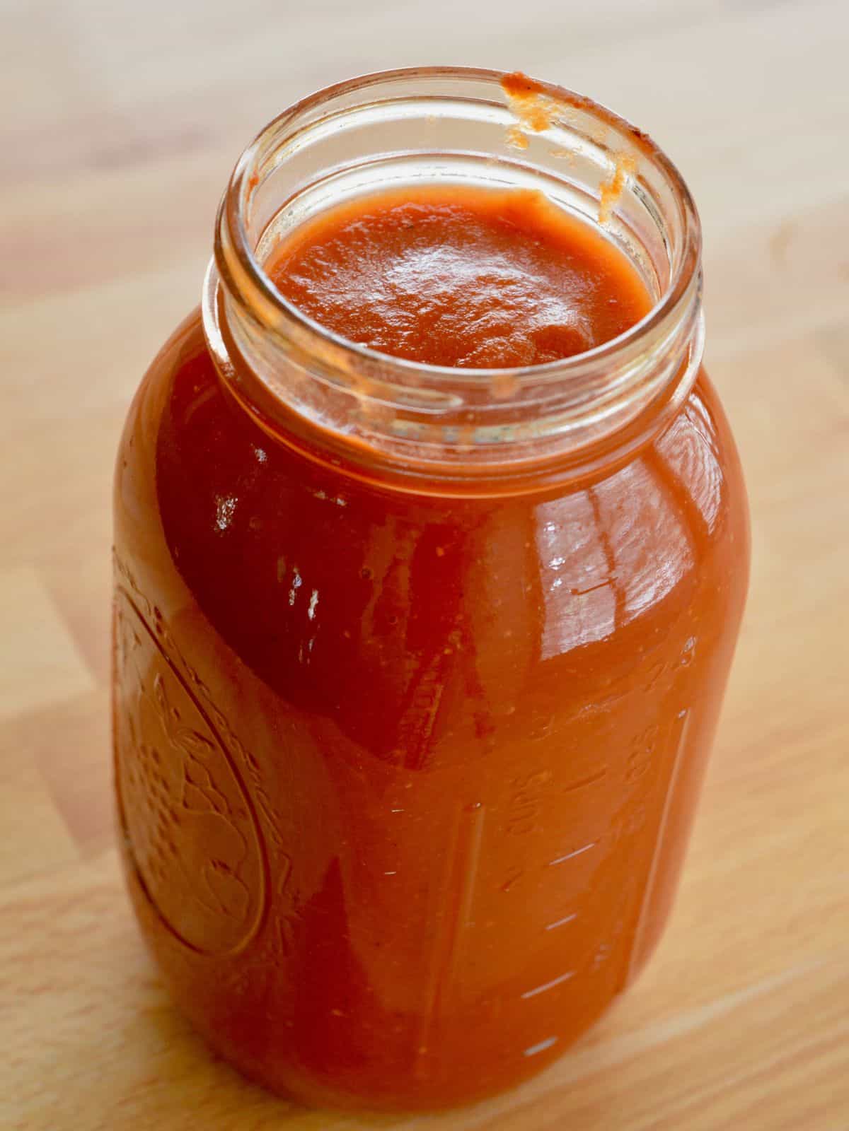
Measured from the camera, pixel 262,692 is 36.4 cm away.
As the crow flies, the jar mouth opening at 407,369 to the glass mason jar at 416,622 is 3.9 cm.
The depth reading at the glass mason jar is 35.1 cm.
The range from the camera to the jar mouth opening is 33.4 cm.
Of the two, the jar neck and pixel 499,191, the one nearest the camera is the jar neck.
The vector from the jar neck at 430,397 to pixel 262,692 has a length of 5.7 cm.
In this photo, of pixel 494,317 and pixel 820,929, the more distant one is pixel 820,929.
